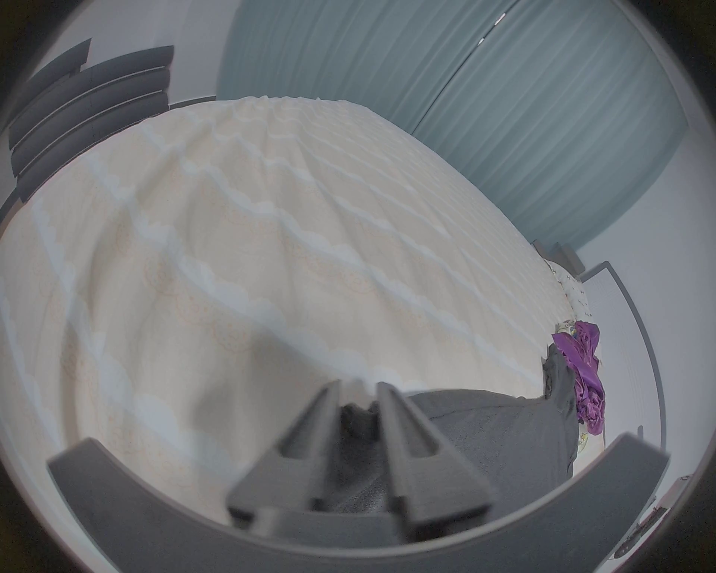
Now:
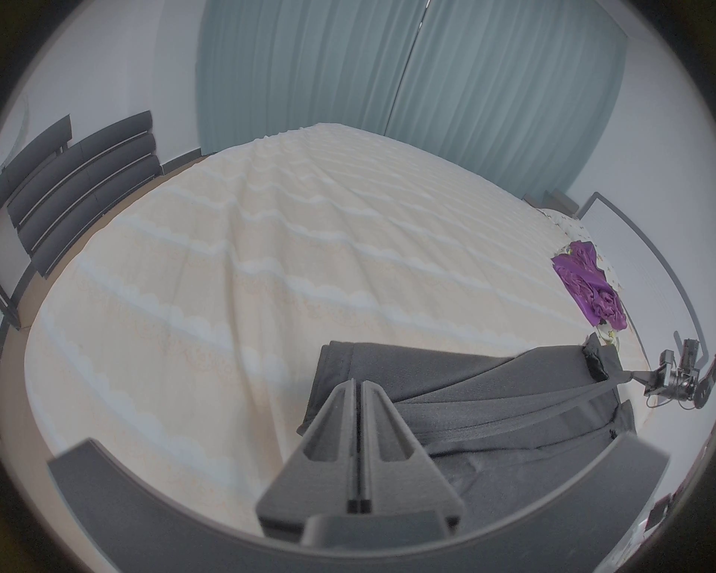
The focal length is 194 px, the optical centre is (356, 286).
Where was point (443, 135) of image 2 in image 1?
[474, 154]
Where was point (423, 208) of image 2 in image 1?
[435, 252]
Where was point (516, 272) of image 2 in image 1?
[522, 369]
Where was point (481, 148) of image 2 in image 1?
[509, 179]
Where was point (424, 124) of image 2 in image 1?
[457, 135]
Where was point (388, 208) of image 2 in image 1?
[381, 246]
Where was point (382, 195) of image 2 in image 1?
[381, 217]
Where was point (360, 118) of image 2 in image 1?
[391, 109]
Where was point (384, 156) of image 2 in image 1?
[404, 157]
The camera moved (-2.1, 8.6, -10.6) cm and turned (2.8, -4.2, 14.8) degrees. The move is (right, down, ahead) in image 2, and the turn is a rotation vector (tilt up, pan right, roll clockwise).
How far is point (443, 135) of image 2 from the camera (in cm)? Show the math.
Match in image 1: (474, 154)
Lens distortion: too large to triangulate
Depth ≈ 107.6 cm
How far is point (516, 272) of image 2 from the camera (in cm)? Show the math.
Match in image 1: (522, 369)
Lens distortion: too large to triangulate
Depth ≈ 28.8 cm
